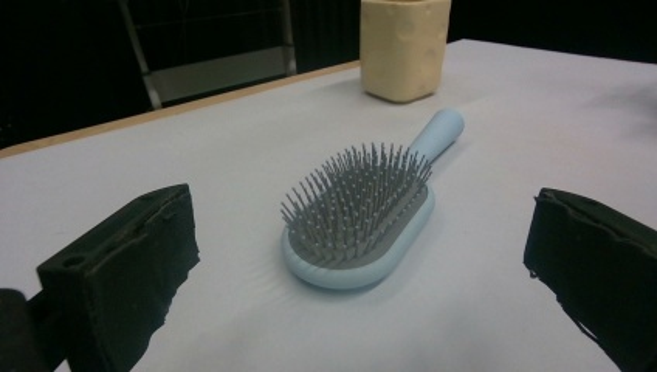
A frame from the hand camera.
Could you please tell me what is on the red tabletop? The tabletop is actually white, with a hairbrush and a cream-coloured object on it.
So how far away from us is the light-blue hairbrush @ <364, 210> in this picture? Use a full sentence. Looking through the camera, the light-blue hairbrush @ <364, 210> is about 18.9 cm away.
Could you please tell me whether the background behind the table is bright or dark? The background behind the table is mostly dark.
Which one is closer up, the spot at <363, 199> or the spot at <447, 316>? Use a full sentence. Comparing the spot at <363, 199> with the spot at <447, 316>, the nearer to the camera is the spot at <447, 316>.
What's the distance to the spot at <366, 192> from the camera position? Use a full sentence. The image puts the spot at <366, 192> at a depth of 20.0 cm.
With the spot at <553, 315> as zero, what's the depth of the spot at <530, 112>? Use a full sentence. The distance from the camera to the spot at <530, 112> exceeds that to the spot at <553, 315> by 21.1 cm.
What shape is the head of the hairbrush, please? A rounded oval.
